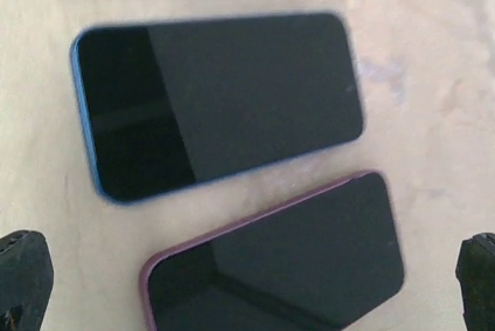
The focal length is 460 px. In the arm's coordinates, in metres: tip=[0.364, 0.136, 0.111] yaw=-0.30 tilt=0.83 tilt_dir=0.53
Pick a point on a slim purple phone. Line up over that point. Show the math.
Slim purple phone: pixel (245, 297)
Where the gripper would land: (100, 210)
Gap right in the image ≈ 0.063 m
Gap up in the image ≈ -0.041 m
Image right, in the arm's axes = (cos(yaw), sin(yaw)) = (cos(-0.30), sin(-0.30)) = (0.955, -0.296)
Image up, in the arm's axes = (-sin(yaw), cos(yaw)) = (0.296, 0.955)
Move = gap right × image right + gap up × image up = 0.063 × (0.955, -0.296) + (-0.041) × (0.296, 0.955) = (0.048, -0.058) m
New position = tip + move = (0.364, 0.136) + (0.048, -0.058) = (0.412, 0.078) m
Distance to move = √(0.048² + (-0.058)²) = 0.075 m
Already lined up (within 0.02 m)? 0.075 ≥ 0.02, so no
